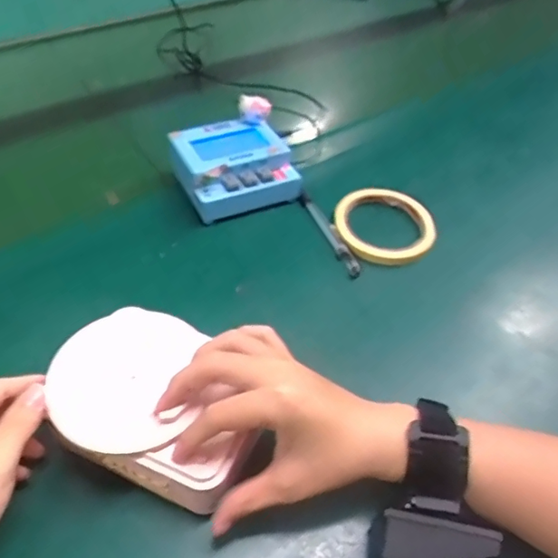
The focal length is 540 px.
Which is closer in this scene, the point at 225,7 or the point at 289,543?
the point at 289,543

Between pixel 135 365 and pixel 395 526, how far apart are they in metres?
0.188

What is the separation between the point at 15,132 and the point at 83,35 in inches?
6.64

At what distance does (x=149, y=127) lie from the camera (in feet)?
2.436

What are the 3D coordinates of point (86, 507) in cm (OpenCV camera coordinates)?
(-12.0, 14.3, 33.7)

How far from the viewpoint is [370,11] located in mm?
1155

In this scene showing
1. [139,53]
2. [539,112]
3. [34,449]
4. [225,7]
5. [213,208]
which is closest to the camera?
[34,449]

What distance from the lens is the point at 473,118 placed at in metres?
0.844

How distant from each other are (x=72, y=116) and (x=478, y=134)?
601mm

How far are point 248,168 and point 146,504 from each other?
0.309 metres

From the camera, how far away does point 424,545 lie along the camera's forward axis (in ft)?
1.010

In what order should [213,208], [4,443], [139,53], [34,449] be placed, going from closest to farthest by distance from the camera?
[4,443] → [34,449] → [213,208] → [139,53]

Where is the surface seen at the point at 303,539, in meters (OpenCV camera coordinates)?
(0.015, 0.162, 0.336)

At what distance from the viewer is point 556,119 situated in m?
0.597

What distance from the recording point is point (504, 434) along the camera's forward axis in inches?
12.70

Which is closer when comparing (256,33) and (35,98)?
(35,98)

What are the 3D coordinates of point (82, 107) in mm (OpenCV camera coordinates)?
(-275, -241, 757)

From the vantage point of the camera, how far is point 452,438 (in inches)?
12.27

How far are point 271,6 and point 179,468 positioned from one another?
1.048m

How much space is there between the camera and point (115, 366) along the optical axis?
353 mm

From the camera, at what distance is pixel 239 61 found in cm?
126.6

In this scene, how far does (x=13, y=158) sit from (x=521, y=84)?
27.35 inches

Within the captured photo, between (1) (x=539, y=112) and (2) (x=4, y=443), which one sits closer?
(2) (x=4, y=443)
